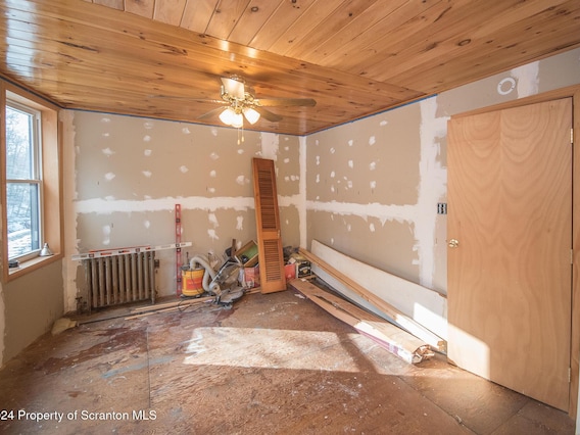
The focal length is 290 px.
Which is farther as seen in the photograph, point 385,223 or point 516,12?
point 385,223

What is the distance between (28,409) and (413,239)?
11.1 ft

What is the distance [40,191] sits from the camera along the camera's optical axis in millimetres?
3250

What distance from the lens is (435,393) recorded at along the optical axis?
2.06 m

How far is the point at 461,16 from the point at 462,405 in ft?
7.89

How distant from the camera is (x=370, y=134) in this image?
359 cm

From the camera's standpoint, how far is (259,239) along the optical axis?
424cm

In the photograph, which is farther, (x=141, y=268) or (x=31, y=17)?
(x=141, y=268)

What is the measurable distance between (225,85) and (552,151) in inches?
94.6

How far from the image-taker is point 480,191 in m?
2.17

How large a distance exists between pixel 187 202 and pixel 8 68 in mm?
2163

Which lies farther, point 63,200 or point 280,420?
point 63,200

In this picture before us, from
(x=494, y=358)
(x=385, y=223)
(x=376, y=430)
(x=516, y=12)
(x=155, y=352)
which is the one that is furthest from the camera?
(x=385, y=223)

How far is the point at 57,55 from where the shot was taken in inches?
82.2

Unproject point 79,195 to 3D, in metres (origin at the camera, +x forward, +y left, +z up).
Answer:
(3.60, 2.52, 0.26)

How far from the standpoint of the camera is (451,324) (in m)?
2.41

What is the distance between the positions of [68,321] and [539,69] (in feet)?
15.9

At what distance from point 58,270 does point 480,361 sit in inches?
170

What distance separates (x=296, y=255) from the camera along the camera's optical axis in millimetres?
4715

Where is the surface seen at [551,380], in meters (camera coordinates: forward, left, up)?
(1.88, -1.78, -1.10)

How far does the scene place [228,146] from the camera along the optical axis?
14.4 feet

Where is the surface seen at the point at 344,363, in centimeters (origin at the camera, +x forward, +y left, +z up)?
(244, -47, -123)

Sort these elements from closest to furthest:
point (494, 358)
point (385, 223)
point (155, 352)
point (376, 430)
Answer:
point (376, 430) < point (494, 358) < point (155, 352) < point (385, 223)
